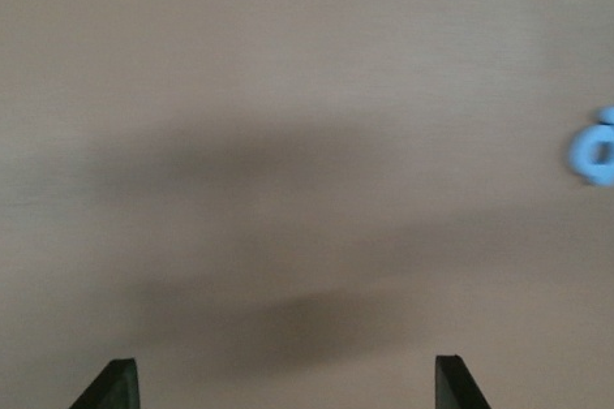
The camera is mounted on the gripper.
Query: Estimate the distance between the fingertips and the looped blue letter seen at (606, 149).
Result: approximately 173 mm
